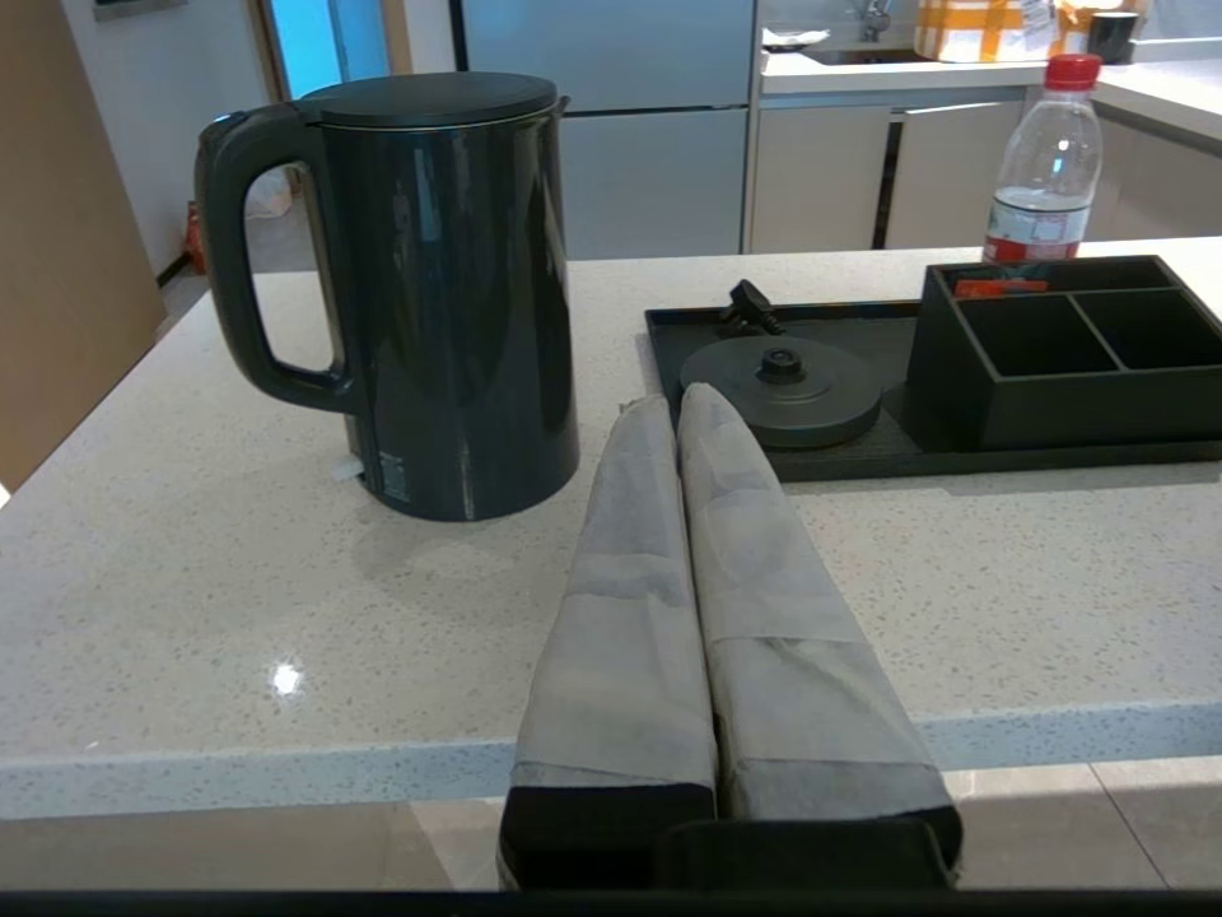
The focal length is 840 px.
1. Ignore everything else; how wide is the kettle? In mm, please. Number only.
181
2. What's the distance from my viewpoint to the kettle? In mm, please. Number only.
426
